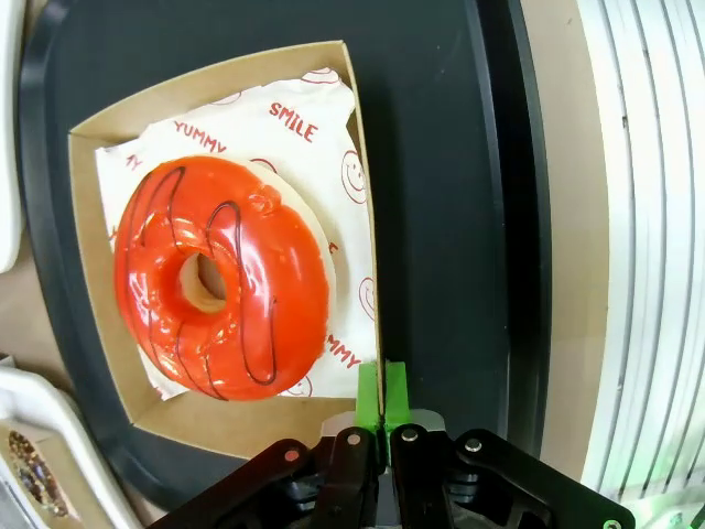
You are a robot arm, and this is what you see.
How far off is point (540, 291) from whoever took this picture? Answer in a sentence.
Point (540, 291) appears at a camera distance of 13.4 cm.
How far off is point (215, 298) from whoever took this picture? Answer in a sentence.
Point (215, 298) appears at a camera distance of 14.6 cm.
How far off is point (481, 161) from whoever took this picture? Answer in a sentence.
Point (481, 161) appears at a camera distance of 13.6 cm.
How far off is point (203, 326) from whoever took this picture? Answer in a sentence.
Point (203, 326) appears at a camera distance of 12.9 cm.
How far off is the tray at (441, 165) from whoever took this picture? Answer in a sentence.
The tray at (441, 165) appears at a camera distance of 14.0 cm.
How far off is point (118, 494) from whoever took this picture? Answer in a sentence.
Point (118, 494) appears at a camera distance of 23.3 cm.
